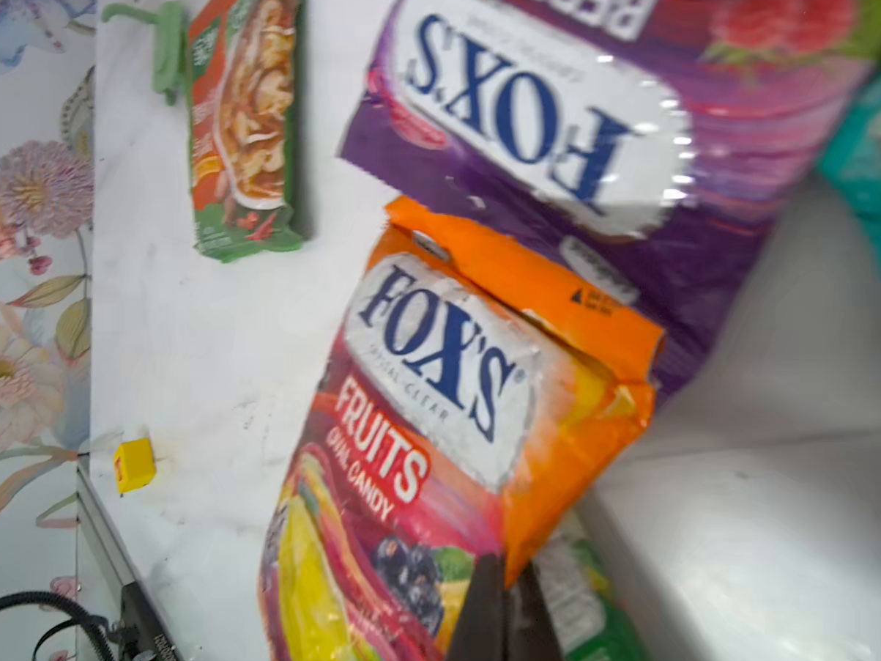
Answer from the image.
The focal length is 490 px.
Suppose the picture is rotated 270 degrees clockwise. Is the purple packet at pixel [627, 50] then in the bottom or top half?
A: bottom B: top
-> B
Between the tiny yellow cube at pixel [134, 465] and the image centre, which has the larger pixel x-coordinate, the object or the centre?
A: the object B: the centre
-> B
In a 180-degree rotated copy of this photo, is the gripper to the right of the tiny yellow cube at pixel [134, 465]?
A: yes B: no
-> B
